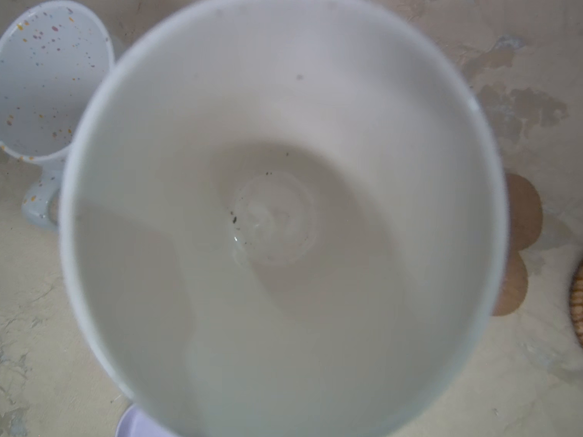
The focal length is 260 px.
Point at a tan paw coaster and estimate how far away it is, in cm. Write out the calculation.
Location: (525, 205)
Opposite edges: (512, 311), (526, 179)
Size in the image = √((526 - 512)² + (311 - 179)²) = 133 px
Physical size ≈ 8.6 cm
Distance = focal length × physical size / size in the image = 260 × 8.6 / 133 = 16.8 cm
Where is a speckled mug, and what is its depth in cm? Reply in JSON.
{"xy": [57, 51], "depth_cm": 17.3}
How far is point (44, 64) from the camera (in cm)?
17.3
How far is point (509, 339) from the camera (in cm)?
18.0
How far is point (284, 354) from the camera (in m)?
0.074
